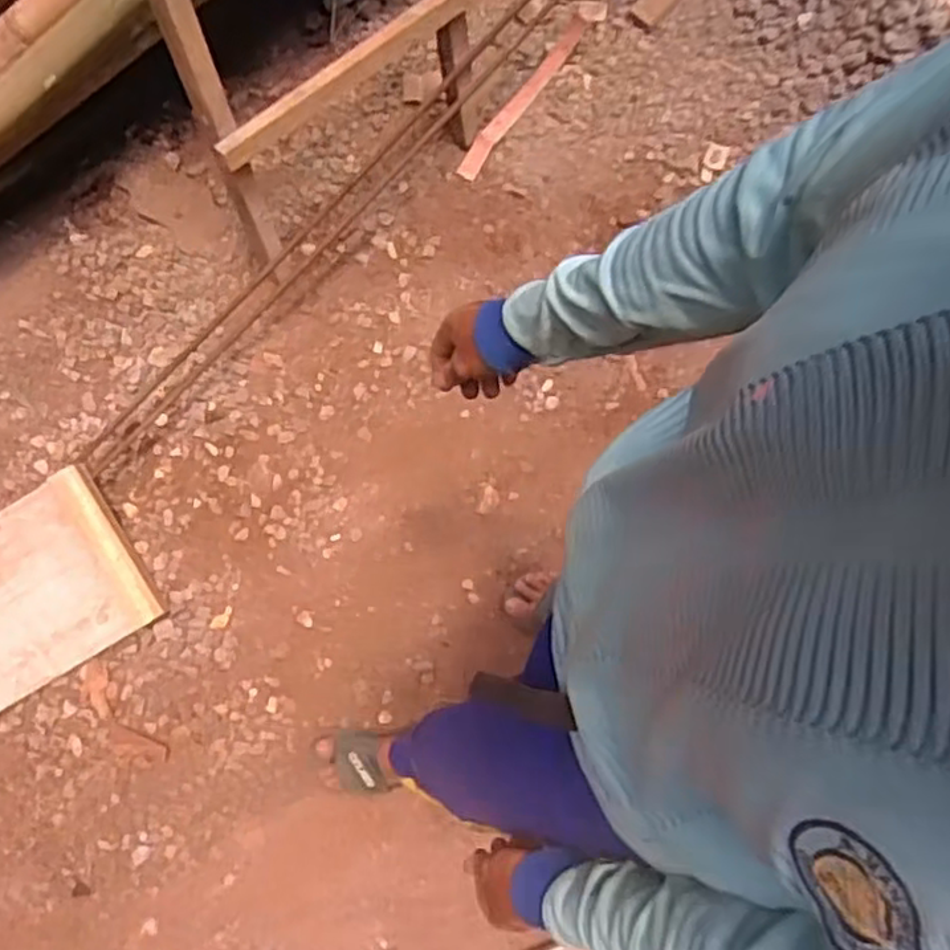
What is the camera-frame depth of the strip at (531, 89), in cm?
142.4
